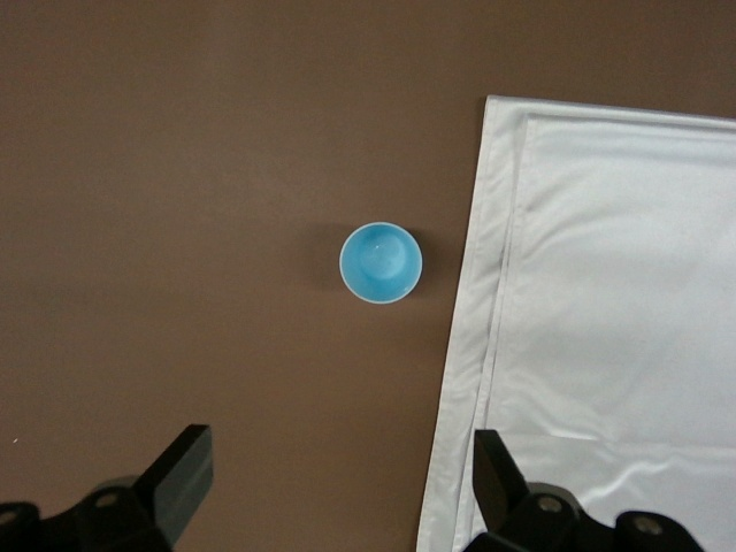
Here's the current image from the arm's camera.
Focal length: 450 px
the spot at column 556, row 286 or the spot at column 167, row 503 farther away ... The spot at column 556, row 286.
farther from lens, the spot at column 452, row 426 or the spot at column 147, row 512 ... The spot at column 452, row 426.
the spot at column 299, row 376 distance to camera ... 522 mm.
the spot at column 276, row 162 distance from viewpoint ... 489 mm.
spatial distance the spot at column 556, row 286 to the spot at column 147, row 512 ... 463 mm.
the spot at column 153, row 390 distance to camera ... 533 mm.
